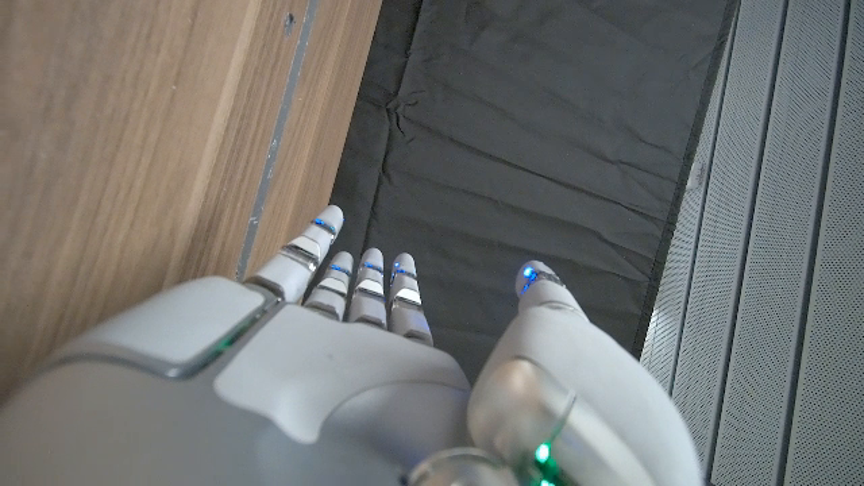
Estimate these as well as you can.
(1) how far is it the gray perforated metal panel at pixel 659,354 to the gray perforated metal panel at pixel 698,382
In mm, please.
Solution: 183 millimetres
